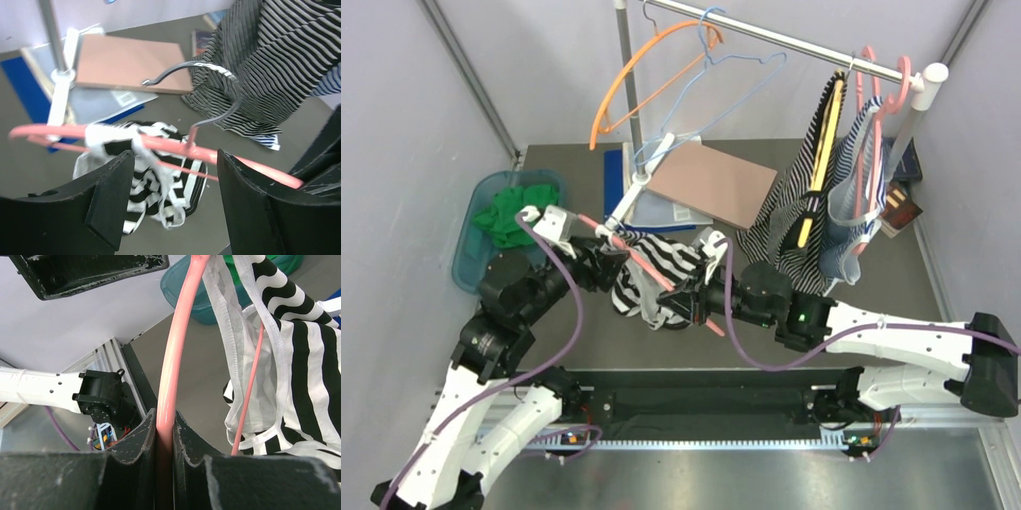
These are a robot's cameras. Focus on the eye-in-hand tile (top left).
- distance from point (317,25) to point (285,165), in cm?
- 35.9 cm
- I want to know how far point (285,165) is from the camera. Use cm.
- 54.9 cm
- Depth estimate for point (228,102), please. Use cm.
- 59.0 cm
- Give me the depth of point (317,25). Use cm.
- 30.9 cm
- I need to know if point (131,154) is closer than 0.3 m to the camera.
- yes
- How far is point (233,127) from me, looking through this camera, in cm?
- 56.4 cm
